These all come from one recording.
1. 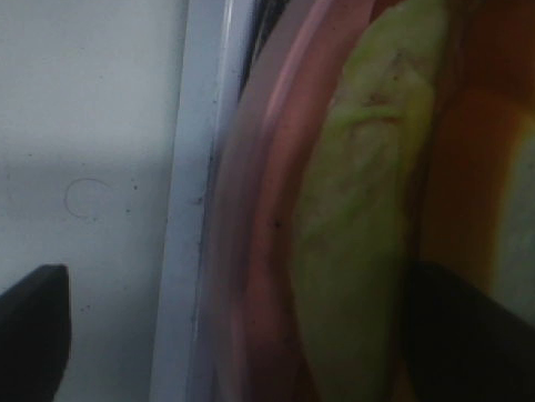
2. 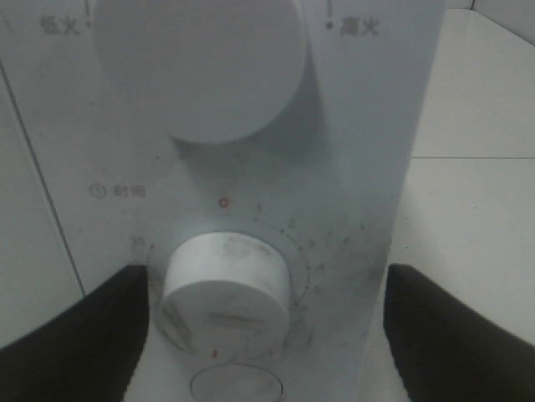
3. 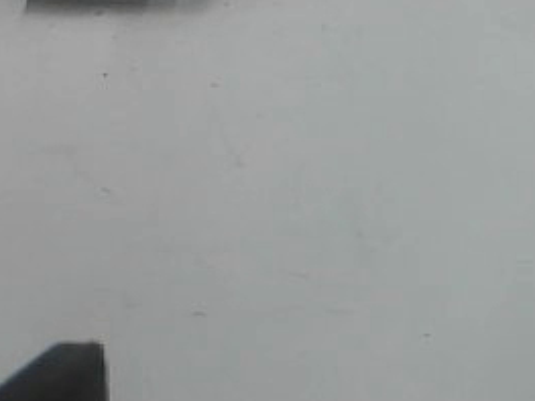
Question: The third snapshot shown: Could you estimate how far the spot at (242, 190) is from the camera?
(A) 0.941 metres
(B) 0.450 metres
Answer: (B) 0.450 metres

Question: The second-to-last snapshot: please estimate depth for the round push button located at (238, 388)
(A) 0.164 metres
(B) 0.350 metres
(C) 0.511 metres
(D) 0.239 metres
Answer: (A) 0.164 metres

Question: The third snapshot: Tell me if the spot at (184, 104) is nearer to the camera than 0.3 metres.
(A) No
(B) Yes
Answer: (A) No

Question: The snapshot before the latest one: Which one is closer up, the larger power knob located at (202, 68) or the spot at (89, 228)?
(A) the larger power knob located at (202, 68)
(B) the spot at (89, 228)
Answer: (A) the larger power knob located at (202, 68)

